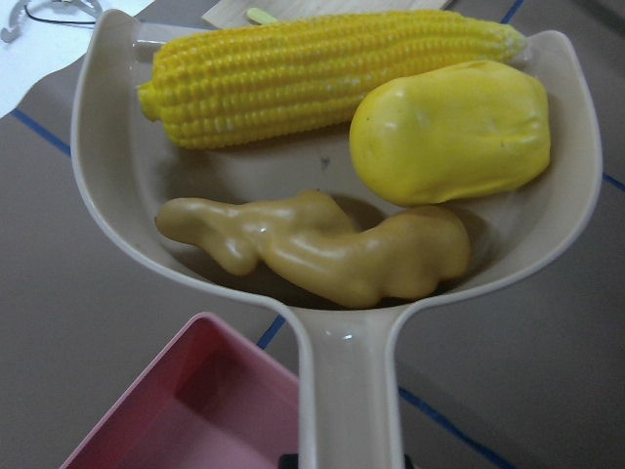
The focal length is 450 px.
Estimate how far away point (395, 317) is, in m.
0.135
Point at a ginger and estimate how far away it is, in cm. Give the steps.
Location: (309, 241)
Edges: (157, 227), (467, 266)
Apparent span = sqrt((467 - 157)^2 + (266 - 227)^2) = 312 px
Real span: about 12.0 cm
Depth = focal length * real span / apparent span = 450 * 12.0 / 312 = 17.3 cm
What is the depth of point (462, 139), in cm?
17.2
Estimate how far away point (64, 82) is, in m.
0.558
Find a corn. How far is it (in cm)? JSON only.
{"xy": [239, 85], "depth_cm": 18.5}
